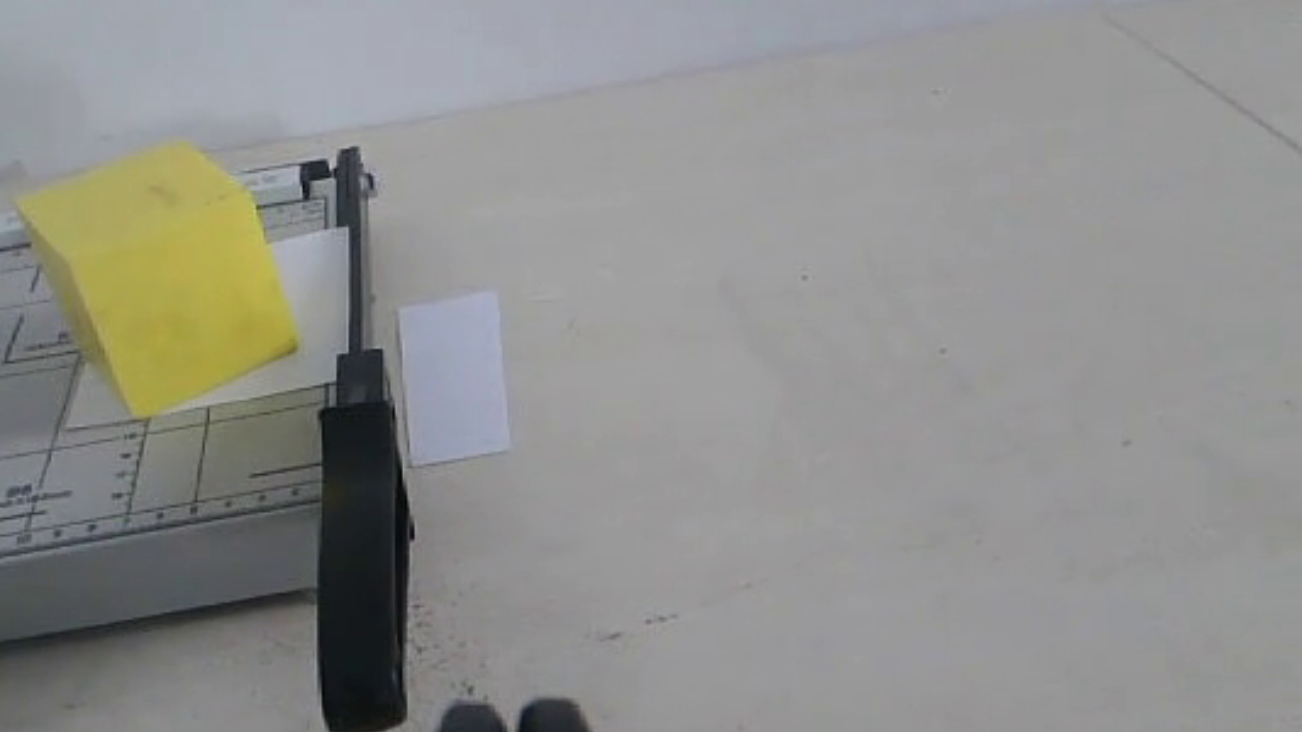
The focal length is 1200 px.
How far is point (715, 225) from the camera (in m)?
0.52
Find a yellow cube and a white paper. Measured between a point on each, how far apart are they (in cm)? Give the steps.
Yellow cube: pixel (149, 247), depth ~ 36.7 cm
White paper: pixel (454, 369), depth ~ 45.8 cm
Gap in the image plane ~ 9.2 cm
Depth gap = 45.8 - 36.7 = 9.1 cm
Distance = sqrt(gap in the image plane**2 + depth gap**2) = sqrt(9.2**2 + 9.1**2) = 12.9 cm
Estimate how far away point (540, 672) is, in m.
0.34
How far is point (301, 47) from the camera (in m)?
0.62
